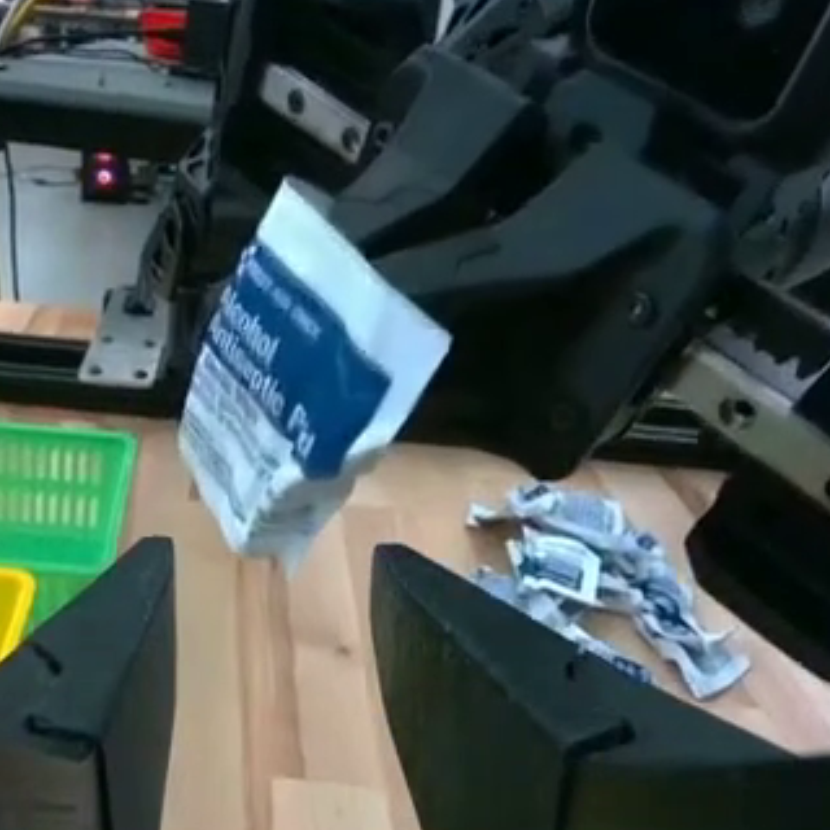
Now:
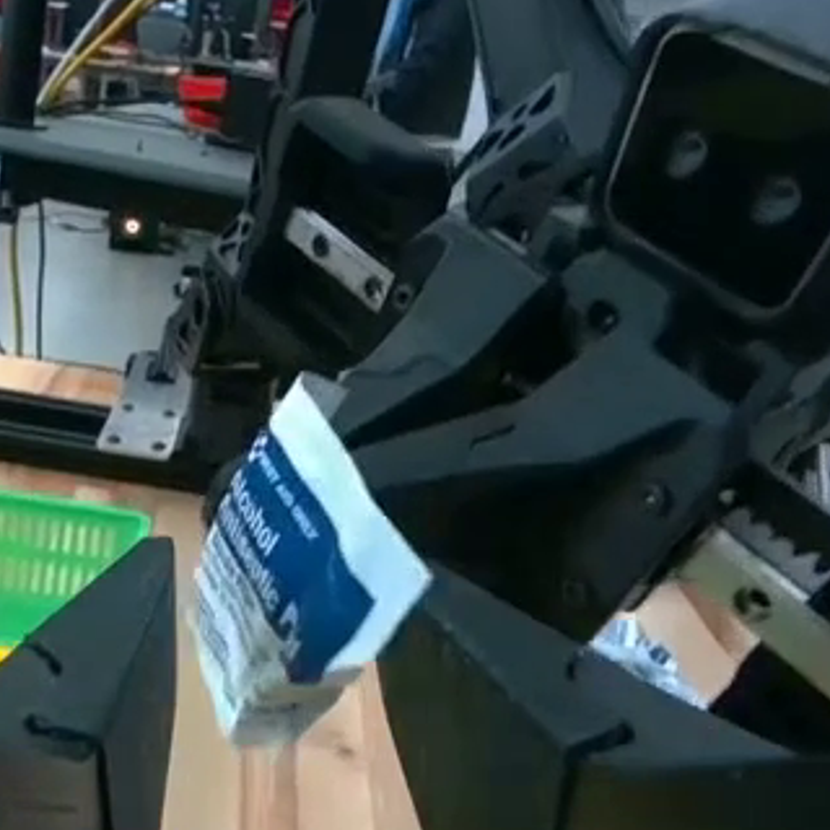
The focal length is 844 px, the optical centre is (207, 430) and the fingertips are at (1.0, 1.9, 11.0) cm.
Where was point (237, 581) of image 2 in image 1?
[236, 398]
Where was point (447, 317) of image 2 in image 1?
[429, 147]
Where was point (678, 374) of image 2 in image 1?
[664, 181]
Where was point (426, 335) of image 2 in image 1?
[409, 165]
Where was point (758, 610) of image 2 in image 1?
[742, 420]
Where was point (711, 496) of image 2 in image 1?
[696, 309]
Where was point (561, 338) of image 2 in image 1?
[543, 165]
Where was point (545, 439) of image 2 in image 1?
[532, 254]
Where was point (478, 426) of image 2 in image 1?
[463, 246]
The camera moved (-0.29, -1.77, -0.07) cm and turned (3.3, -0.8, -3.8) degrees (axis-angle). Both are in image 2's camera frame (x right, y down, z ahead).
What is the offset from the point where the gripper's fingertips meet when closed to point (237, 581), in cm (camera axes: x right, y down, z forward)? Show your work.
In image 1: (236, 398)
Lens distortion: small
Without the rotation = (236, 398) rotated by (-3.3, 0.8, 3.8) degrees = (248, 449)
Disparity in y = 449 - 581 = -132 px
Pixels from centre = 449 - 430 = 19 px
Depth = (focal length · move down - pixels from centre · move ahead) / disparity = (844 · (-1.77) - 19 · (-0.07)) / (-132) = (-1493.88 - (-1.33)) / (-132) = -1492.55 / (-132) = 11.3 cm
Right of the camera = (x - centre x) · depth / focal length = (237 - 207) · 11.3 / 844 = 0.4 cm
Down from the camera = (y - centre y) · depth / focal length = (581 - 430) · 11.3 / 844 = 2.0 cm
From the fingertips = (right, down, depth) - fingertips = (0.4, 2.0, 11.3) - (1.0, 1.9, 11.0) = (-0.6, 0.1, 0.3) cm
Is that point where the fingertips would close? yes
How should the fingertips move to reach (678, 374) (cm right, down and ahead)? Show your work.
In image 1: (664, 181)
Lens distortion: small
Without the rotation = (664, 181) rotated by (-3.3, 0.8, 3.8) degrees = (687, 262)
Disparity in y = 262 - 374 = -112 px
Pixels from centre = 262 - 430 = -168 px
Depth = (focal length · move down - pixels from centre · move ahead) / disparity = (844 · (-1.77) - (-168) · (-0.07)) / (-112) = (-1493.88 - 11.76) / (-112) = -1505.64 / (-112) = 13.4 cm
Right of the camera = (x - centre x) · depth / focal length = (678 - 207) · 13.4 / 844 = 7.5 cm
Down from the camera = (y - centre y) · depth / focal length = (374 - 430) · 13.4 / 844 = -0.9 cm
From the fingertips = (right, down, depth) - fingertips = (7.5, -0.9, 13.4) - (1.0, 1.9, 11.0) = (6.5, -2.8, 2.4) cm
Is that point where the fingertips would close? no
